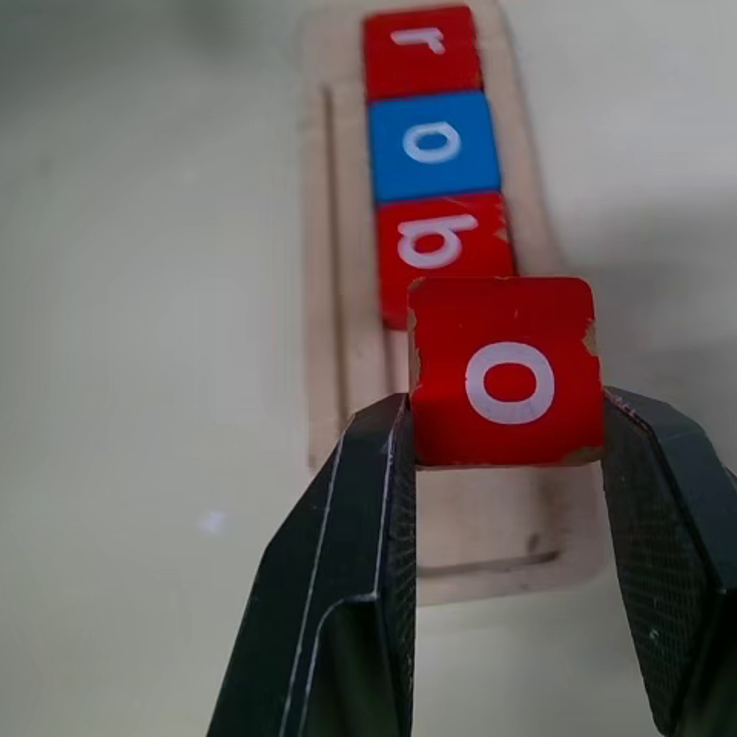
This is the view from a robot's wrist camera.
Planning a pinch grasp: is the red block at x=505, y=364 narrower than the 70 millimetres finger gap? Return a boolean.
true
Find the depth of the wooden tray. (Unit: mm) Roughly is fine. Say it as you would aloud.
one hundred twenty-six millimetres
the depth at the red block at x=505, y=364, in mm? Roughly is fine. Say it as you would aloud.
ninety-nine millimetres
